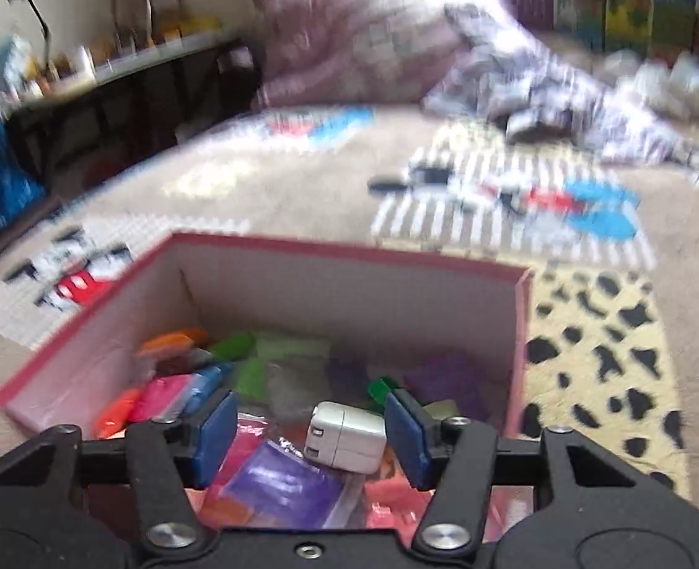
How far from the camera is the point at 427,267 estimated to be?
27.2 centimetres

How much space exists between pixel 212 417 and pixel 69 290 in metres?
0.50

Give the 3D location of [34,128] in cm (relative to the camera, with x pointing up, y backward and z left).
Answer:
(47.6, -108.0, 92.5)

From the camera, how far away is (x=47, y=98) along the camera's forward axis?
1.04m

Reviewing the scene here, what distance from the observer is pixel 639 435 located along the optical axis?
262 millimetres

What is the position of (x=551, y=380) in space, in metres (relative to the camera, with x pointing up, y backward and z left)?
(-0.070, -0.317, -0.153)

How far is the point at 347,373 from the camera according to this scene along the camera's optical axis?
30.7 cm

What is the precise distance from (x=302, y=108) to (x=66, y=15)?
124.1 cm

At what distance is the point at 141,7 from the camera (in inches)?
65.13

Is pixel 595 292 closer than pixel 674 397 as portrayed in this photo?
No

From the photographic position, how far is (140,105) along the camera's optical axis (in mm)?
1868

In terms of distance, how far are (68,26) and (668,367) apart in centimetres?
210.2

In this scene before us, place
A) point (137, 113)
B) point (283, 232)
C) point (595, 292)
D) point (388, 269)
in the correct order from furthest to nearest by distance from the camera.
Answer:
point (137, 113) > point (283, 232) > point (595, 292) > point (388, 269)

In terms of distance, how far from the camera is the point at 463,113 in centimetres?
94.3

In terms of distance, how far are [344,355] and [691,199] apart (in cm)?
60.4

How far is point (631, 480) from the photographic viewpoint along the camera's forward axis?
0.07 metres

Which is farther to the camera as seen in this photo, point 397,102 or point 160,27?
point 160,27

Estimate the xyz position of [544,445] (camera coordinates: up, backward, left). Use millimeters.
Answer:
(-32, -83, -40)

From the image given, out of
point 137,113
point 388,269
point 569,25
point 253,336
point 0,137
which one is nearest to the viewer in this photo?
point 388,269

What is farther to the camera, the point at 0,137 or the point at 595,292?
the point at 0,137

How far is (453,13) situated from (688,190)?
30.42 inches

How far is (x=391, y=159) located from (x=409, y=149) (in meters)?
0.06

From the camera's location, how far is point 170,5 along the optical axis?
5.339 ft
